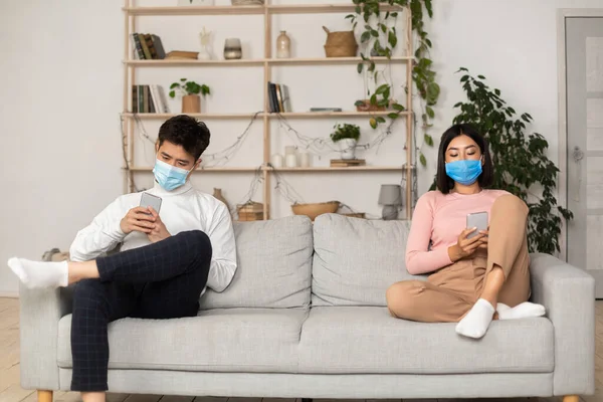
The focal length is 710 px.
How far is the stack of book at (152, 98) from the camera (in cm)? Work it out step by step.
Edge pixels: (132, 100), (166, 101)
Real size ≈ 24.1 cm
Size in pixels = √((166 − 132)² + (101 − 100)²) = 34 px
Distance = focal length × real size / size in pixels = 710 × 24.1 / 34 = 503.3 cm
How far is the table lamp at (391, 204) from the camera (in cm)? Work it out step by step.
Edge pixels: (390, 184), (390, 220)
Real size ≈ 24.5 cm
Size in pixels = 220 − 184 = 36 px
Distance = focal length × real size / size in pixels = 710 × 24.5 / 36 = 483.2 cm
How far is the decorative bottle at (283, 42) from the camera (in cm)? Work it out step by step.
Edge pixels: (283, 30), (283, 58)
Real size ≈ 19.3 cm
Size in pixels = 58 − 30 = 28 px
Distance = focal length × real size / size in pixels = 710 × 19.3 / 28 = 489.4 cm
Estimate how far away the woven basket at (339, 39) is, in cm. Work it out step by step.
Edge pixels: (323, 46), (357, 46)
Real size ≈ 23.3 cm
Size in pixels = 357 − 323 = 34 px
Distance = focal length × real size / size in pixels = 710 × 23.3 / 34 = 486.6 cm
